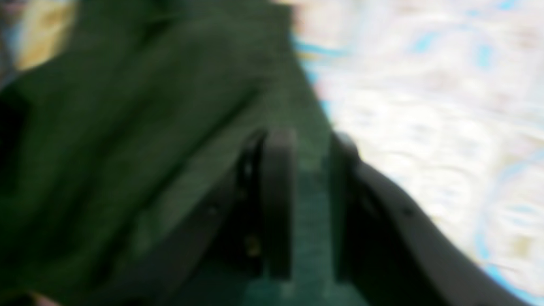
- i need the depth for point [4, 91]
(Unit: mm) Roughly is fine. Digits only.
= 214
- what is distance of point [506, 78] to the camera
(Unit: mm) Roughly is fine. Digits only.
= 174
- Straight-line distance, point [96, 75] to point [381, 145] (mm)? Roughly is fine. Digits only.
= 147
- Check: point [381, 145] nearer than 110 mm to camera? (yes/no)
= no
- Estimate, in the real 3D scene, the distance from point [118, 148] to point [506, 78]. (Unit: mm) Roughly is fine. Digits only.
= 198
